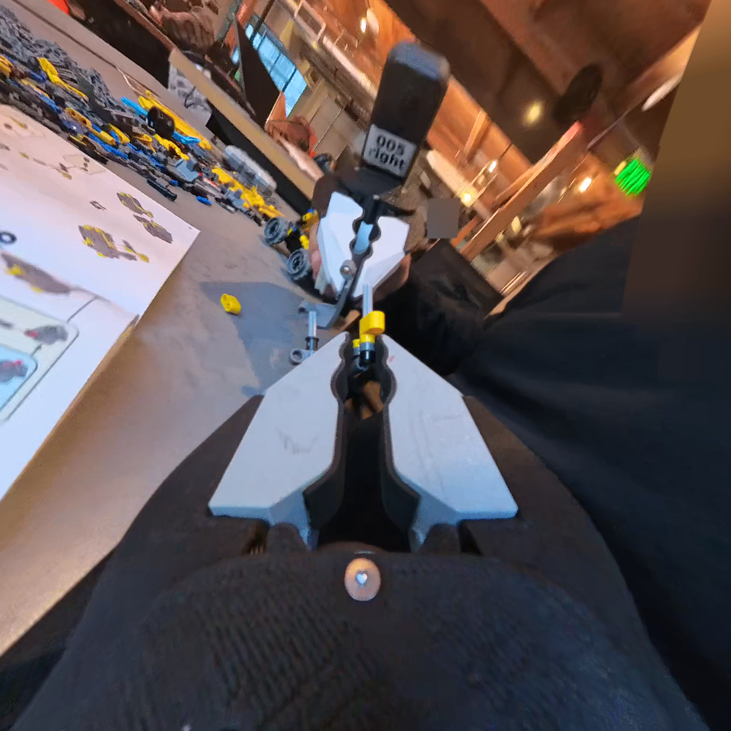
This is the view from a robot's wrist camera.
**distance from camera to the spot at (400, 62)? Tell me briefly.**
From where the picture was taken, the spot at (400, 62) is about 19.7 centimetres away.

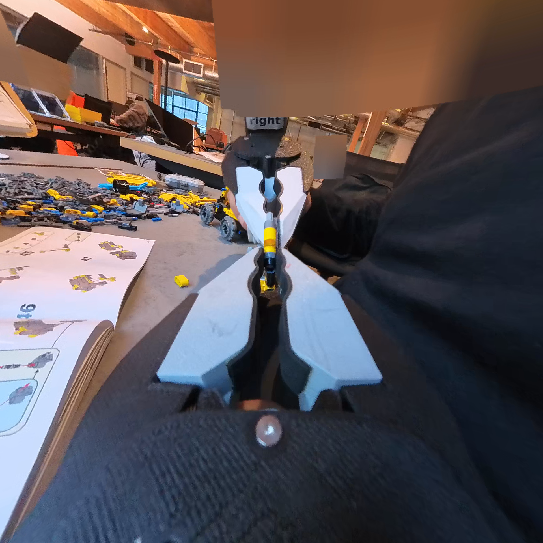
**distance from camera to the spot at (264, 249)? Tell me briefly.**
From where the picture was taken, the spot at (264, 249) is about 13.3 centimetres away.

